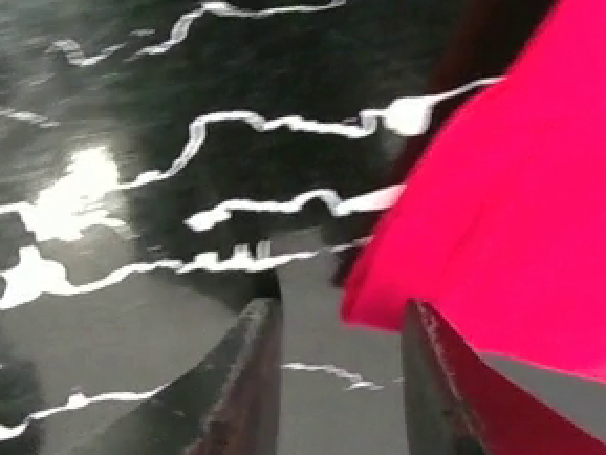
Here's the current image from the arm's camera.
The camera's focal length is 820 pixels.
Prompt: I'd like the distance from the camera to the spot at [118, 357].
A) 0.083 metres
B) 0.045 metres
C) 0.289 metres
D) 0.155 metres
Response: D

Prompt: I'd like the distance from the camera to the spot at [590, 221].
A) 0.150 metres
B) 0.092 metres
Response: A

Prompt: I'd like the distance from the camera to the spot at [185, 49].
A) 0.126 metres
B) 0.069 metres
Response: A

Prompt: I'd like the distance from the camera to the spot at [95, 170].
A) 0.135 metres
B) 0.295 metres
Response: A

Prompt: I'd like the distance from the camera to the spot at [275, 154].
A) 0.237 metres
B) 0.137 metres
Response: B

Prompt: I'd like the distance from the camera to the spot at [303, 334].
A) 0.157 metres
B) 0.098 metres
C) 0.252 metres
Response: A

